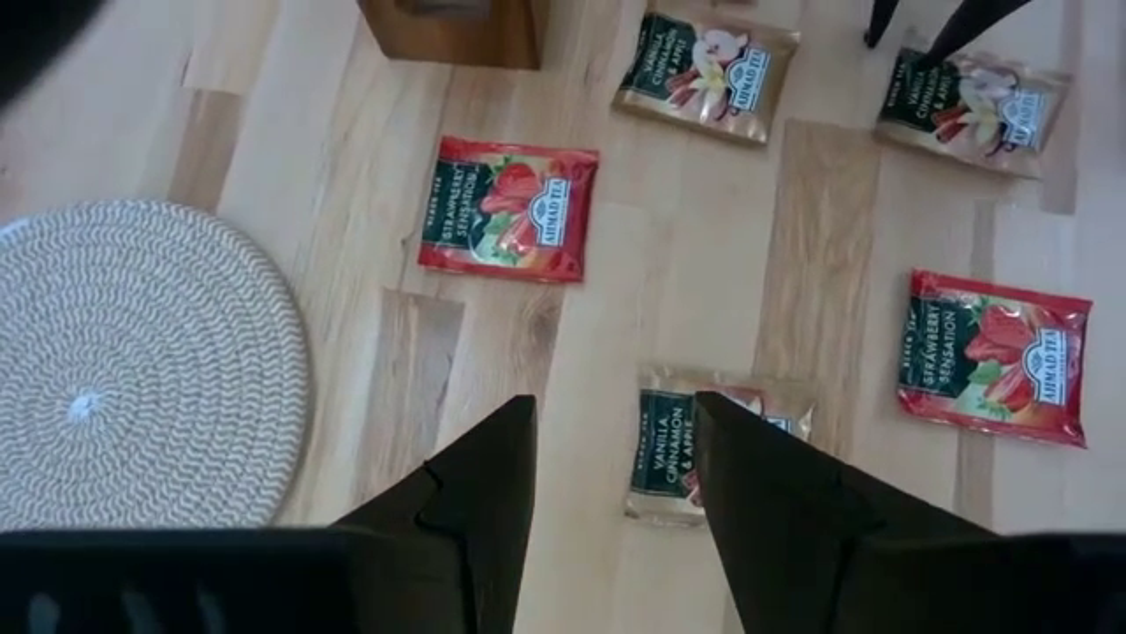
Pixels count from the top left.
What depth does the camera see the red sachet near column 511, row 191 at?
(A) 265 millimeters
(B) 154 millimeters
A

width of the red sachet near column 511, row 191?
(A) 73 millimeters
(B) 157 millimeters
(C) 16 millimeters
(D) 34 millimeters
A

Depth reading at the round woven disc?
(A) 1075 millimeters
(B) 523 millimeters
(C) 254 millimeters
C

